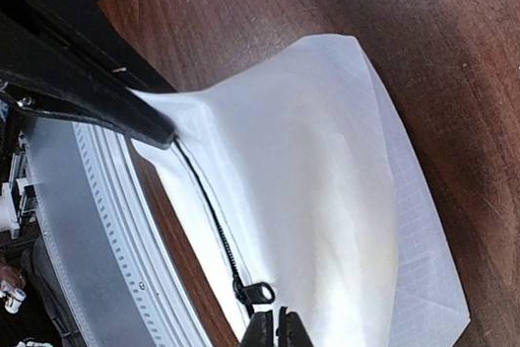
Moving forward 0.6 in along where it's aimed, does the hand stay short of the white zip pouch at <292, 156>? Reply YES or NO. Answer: YES.
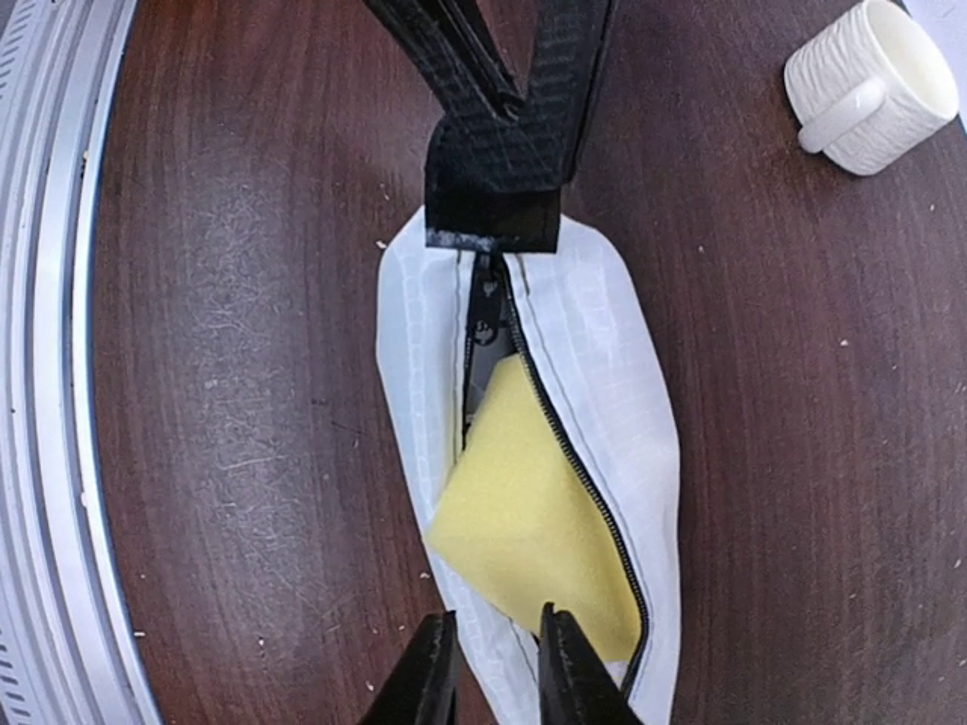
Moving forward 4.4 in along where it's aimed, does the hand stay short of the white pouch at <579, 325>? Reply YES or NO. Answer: NO.
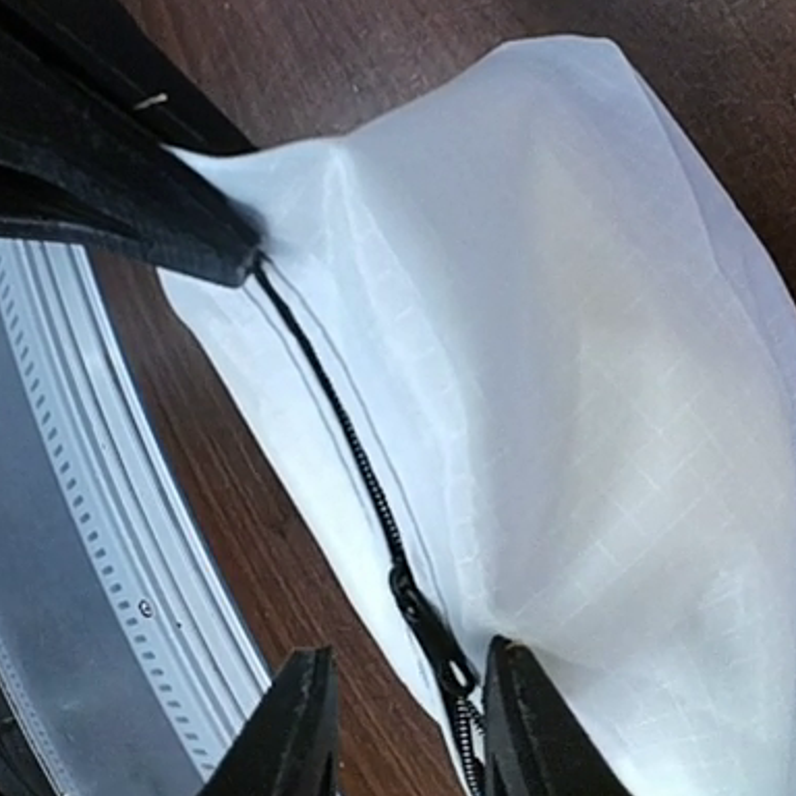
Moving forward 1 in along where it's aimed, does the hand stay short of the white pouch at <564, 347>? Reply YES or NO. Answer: NO.
